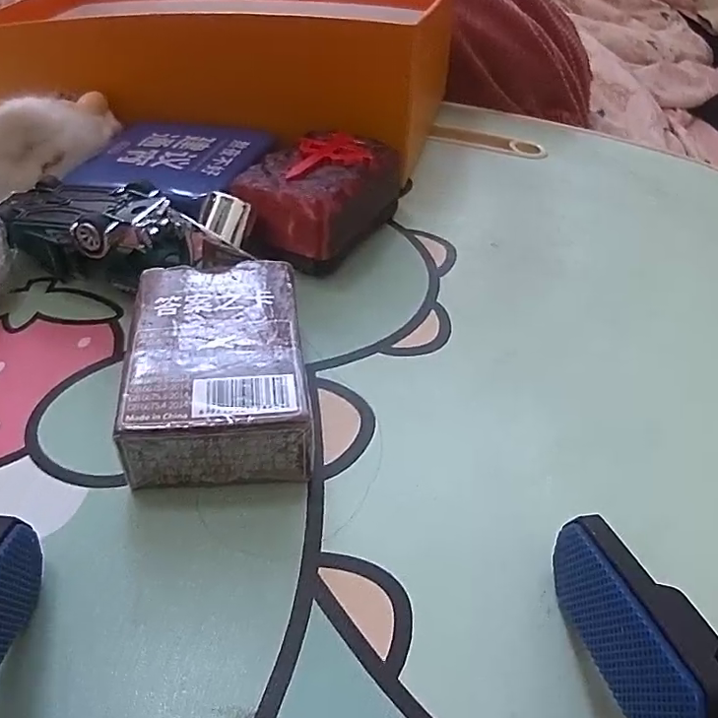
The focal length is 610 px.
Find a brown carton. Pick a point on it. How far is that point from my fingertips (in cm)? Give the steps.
Where the fingertips would meet: pixel (305, 516), depth ≈ 12.9 cm
Brown carton: pixel (212, 374), depth ≈ 12.6 cm
Ahead = object depth − fingertip depth = 12.6 − 12.9 = -0.3 cm
Right of the fingertips ≈ -1.9 cm
Down from the fingertips ≈ -3.1 cm
Total distance = √(ahead² + right² + down²) = √((-0.3)² + (-1.9)² + (-3.1)²) = 3.6 cm
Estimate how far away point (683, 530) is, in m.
0.115
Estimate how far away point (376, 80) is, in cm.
20.4
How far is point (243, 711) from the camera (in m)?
0.091
